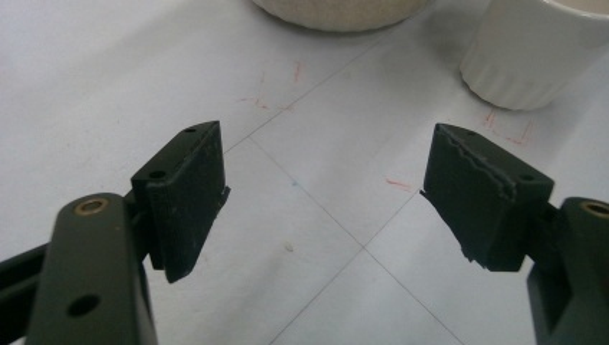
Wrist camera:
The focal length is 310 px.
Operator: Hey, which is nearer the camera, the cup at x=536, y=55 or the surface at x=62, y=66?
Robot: the cup at x=536, y=55
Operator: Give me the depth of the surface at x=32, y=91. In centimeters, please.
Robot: about 20.3 centimeters
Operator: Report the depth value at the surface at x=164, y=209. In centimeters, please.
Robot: about 7.7 centimeters
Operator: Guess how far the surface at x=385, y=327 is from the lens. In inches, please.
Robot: about 5.5 inches
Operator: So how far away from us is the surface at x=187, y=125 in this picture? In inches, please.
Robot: about 7.5 inches
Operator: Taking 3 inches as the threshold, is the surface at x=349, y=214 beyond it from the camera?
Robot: yes
